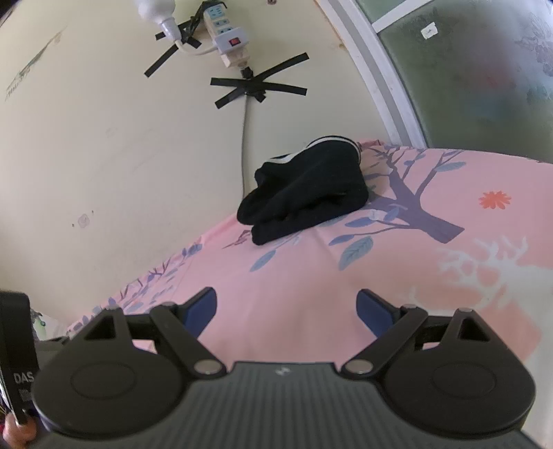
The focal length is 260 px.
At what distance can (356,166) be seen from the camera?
1.119ft

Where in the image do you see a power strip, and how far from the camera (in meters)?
[228,35], 0.399 meters

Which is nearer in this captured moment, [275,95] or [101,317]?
[101,317]

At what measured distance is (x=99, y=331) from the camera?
0.065 meters

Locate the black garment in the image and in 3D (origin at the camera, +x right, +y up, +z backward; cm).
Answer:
(308, 193), at (3.2, 4.8, -34.5)

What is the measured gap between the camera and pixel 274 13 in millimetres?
454

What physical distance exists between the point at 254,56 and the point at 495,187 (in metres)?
0.530

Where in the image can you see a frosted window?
(484, 76)

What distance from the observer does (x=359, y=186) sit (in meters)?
0.310

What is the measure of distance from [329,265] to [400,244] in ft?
0.228

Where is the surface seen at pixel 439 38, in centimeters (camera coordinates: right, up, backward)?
(25.8, 31.9, -28.0)

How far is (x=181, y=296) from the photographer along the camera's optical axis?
0.356m

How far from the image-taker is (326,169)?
0.349 meters

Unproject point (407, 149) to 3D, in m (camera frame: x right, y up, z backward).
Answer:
(0.225, 0.146, -0.420)

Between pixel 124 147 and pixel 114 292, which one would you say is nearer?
pixel 124 147

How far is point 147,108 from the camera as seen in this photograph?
46.6cm

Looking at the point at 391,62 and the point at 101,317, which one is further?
the point at 391,62

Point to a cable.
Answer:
[243,148]

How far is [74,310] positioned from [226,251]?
0.579 metres

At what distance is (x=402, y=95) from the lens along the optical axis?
1.485 ft

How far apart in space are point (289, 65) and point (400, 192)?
409 millimetres
